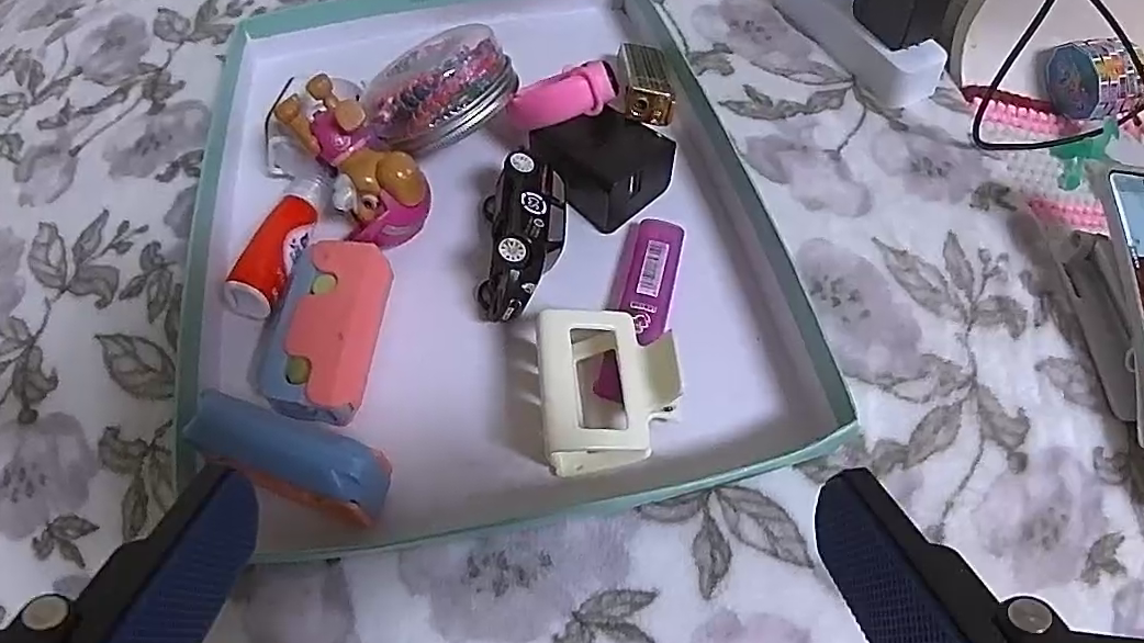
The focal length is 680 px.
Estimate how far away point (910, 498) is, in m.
0.218
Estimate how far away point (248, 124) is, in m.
0.337
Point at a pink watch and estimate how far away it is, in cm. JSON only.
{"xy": [582, 90], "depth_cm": 27.1}
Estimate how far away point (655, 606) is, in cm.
20.4
